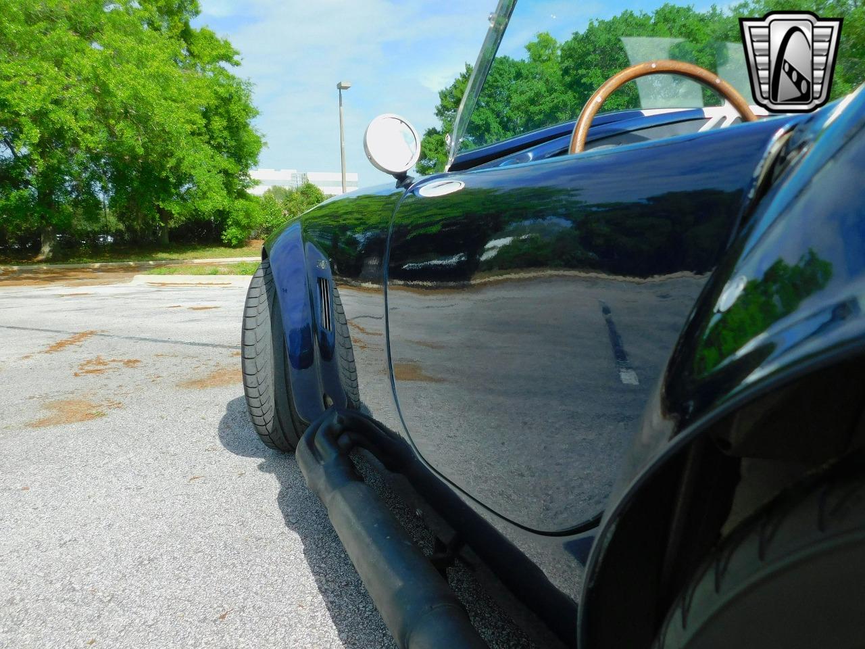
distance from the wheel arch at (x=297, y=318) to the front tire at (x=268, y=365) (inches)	10
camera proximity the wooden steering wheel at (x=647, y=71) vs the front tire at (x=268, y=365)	wooden steering wheel
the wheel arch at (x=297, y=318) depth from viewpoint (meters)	2.00
